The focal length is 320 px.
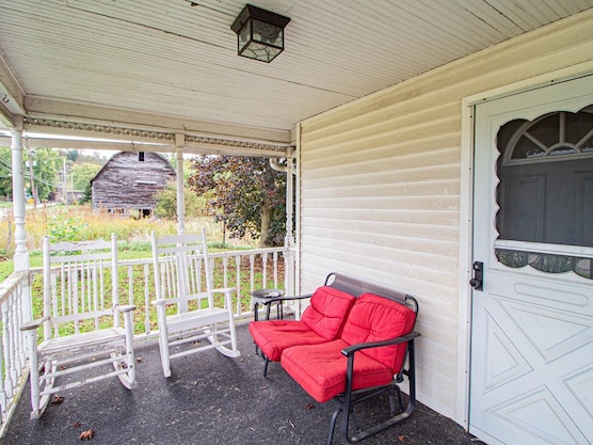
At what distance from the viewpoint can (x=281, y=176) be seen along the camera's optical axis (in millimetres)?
6792

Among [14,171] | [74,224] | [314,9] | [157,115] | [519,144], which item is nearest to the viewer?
[314,9]

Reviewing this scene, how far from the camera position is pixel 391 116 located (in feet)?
9.40

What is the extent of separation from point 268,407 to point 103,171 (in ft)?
29.7

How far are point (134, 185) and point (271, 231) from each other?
4985 millimetres

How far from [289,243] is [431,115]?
2812 millimetres

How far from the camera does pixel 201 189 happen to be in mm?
6986

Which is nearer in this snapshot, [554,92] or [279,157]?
[554,92]

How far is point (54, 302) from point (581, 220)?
4.15 m

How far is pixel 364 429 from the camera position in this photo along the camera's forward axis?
89.4 inches

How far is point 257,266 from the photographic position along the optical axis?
8.38 metres

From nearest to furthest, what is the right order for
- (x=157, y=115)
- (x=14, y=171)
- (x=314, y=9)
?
(x=314, y=9) → (x=14, y=171) → (x=157, y=115)

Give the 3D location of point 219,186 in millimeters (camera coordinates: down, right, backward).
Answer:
(-767, -1623, -6812)

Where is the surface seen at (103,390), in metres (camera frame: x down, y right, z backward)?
(1.48, -1.70, -2.89)

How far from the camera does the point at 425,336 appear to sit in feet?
8.41

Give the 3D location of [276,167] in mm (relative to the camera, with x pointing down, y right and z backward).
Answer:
(-900, -312, -5185)

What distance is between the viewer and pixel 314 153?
4006 mm

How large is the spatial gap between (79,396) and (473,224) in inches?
137

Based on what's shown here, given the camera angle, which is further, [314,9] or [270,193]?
[270,193]

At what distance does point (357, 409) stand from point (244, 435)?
0.90 m

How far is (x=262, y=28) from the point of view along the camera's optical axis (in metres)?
1.74

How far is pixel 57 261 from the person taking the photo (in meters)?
3.00

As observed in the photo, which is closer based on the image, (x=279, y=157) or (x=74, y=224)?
(x=279, y=157)
